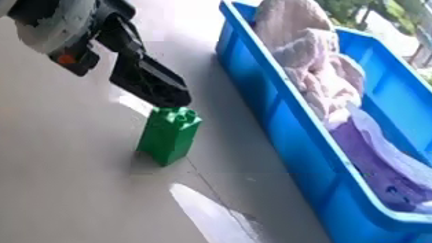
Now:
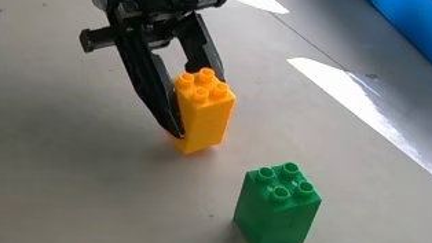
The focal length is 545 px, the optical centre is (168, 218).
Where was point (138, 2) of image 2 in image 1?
moved
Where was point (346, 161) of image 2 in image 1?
out of view
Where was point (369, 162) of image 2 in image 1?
out of view
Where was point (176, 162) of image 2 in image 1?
out of view
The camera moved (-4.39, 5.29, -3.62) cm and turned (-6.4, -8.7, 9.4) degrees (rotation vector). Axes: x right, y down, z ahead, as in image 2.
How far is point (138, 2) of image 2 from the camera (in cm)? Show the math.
Match in image 1: it moved, so can't triangulate
Depth ≈ 31.7 cm
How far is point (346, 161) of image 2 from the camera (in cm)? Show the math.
Match in image 1: out of view, so can't triangulate
Depth ≈ 35.9 cm
